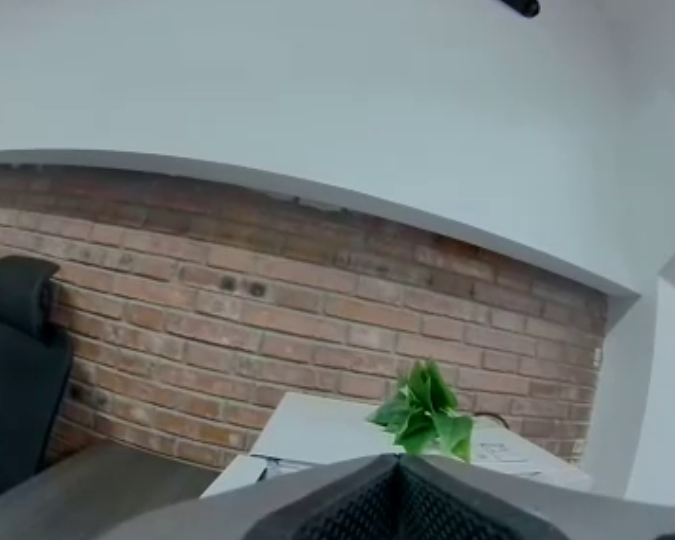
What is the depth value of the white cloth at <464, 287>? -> I'd need a view that shows the white cloth, and this one doesn't.
